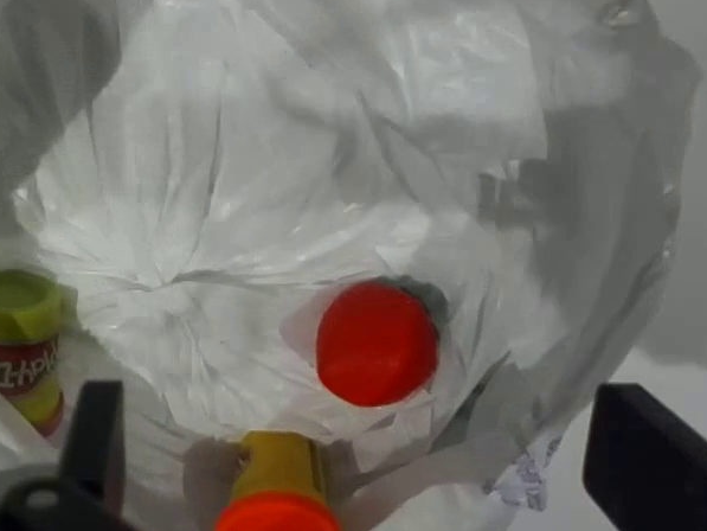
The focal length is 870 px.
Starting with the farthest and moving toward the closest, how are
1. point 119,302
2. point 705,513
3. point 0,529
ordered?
point 119,302 > point 705,513 > point 0,529

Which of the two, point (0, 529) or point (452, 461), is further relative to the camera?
point (452, 461)

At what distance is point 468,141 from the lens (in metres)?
0.29

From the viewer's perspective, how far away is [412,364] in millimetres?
322

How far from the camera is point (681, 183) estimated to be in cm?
32.9

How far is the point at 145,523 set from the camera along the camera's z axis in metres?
0.36

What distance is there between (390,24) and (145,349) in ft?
0.53

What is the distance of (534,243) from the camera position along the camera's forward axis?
0.31m

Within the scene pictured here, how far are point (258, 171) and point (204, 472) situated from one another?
144 millimetres

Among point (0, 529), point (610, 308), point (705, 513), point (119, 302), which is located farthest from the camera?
point (119, 302)

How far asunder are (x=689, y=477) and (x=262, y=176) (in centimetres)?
20.4

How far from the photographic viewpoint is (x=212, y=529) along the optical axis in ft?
1.20

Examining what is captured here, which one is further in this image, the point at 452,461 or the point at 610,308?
the point at 452,461

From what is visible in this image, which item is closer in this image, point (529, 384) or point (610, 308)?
point (610, 308)

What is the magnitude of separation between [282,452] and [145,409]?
0.06m

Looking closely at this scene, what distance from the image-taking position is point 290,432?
1.215 ft

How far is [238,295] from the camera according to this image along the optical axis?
33.7 centimetres

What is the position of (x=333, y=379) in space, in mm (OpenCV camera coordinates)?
(-8, 42, 318)

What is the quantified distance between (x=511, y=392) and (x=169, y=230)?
0.14m

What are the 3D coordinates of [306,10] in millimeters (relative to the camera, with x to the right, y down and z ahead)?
(-15, -79, 273)

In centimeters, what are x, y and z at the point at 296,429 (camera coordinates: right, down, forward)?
(-2.5, 7.0, 37.0)

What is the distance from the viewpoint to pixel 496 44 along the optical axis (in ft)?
0.95

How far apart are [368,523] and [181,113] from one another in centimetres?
16.1
